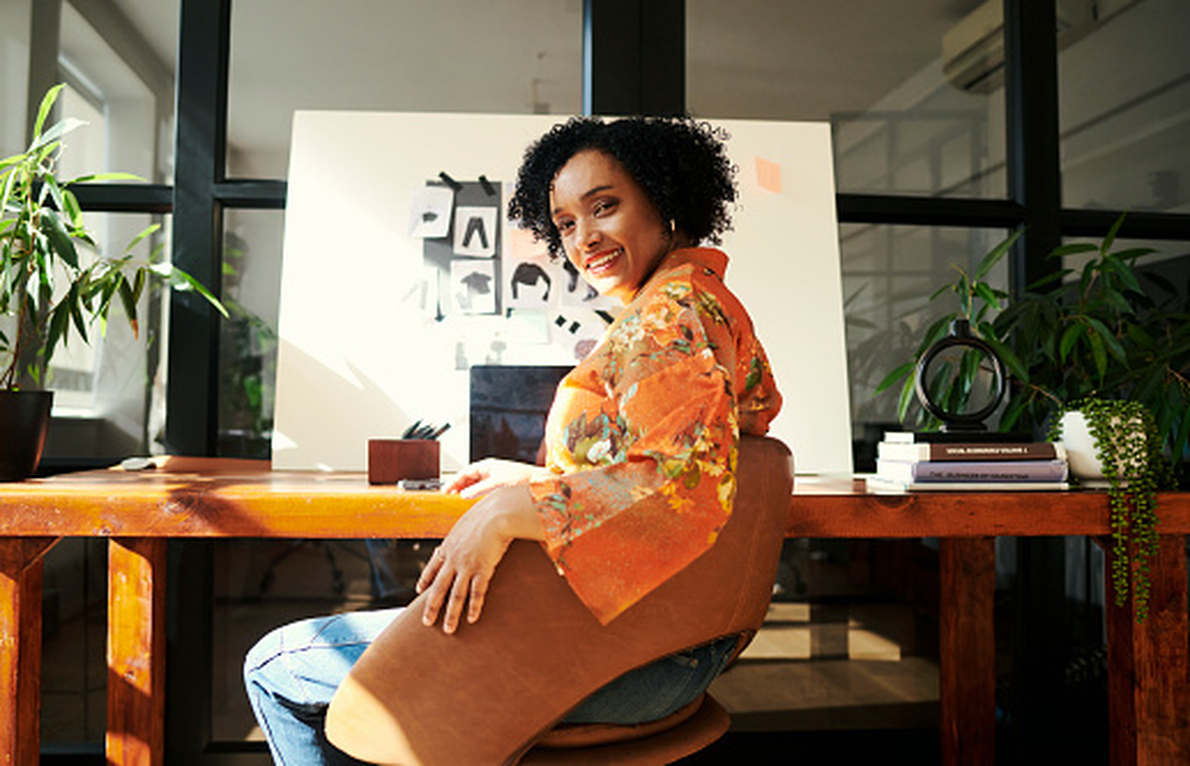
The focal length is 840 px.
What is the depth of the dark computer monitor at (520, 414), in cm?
179.2
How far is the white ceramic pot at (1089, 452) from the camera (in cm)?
161.0
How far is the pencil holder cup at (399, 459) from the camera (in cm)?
159.9
